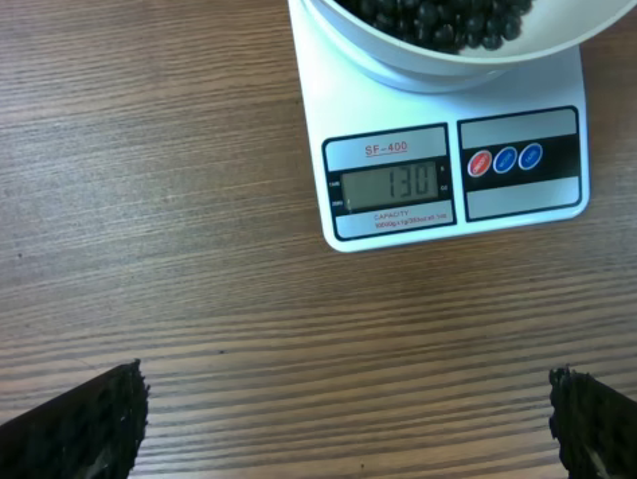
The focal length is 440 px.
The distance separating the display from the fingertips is fifteen centimetres.
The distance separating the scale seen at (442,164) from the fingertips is seventeen centimetres.
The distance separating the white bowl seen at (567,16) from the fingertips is nineteen centimetres.
